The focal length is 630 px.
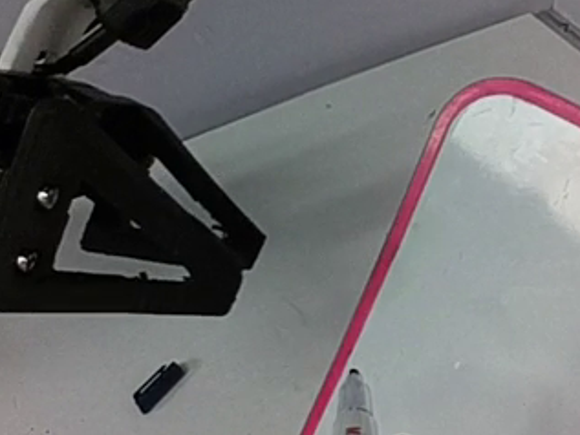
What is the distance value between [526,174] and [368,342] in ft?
0.292

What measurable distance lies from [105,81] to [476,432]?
1.454 feet

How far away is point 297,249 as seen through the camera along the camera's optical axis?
49.2cm

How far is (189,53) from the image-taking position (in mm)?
553

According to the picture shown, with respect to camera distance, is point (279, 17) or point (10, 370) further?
point (279, 17)

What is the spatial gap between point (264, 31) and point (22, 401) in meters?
0.381

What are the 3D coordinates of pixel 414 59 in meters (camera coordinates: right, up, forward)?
(0.127, 0.163, 0.625)

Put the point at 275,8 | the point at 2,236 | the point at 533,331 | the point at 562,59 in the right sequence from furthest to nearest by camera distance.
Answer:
1. the point at 562,59
2. the point at 275,8
3. the point at 533,331
4. the point at 2,236

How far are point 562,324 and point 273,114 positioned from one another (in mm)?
443

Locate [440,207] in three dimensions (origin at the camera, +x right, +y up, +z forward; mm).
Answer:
(50, 3, 208)

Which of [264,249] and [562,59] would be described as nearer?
[264,249]

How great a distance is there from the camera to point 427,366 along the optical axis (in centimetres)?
22.3

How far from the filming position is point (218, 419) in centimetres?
41.0

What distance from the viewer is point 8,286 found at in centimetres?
17.7

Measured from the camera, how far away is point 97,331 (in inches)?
18.36

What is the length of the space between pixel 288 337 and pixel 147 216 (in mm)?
276

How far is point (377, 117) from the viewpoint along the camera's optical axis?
1.897ft

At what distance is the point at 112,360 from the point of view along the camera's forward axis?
1.471ft

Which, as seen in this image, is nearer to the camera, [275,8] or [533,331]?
[533,331]

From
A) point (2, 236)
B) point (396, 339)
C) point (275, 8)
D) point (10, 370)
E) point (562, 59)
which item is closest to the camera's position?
point (2, 236)

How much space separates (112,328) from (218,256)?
30.8 centimetres

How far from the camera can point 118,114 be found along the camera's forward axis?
24.0cm

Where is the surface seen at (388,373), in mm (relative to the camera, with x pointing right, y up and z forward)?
(37, -60, 233)
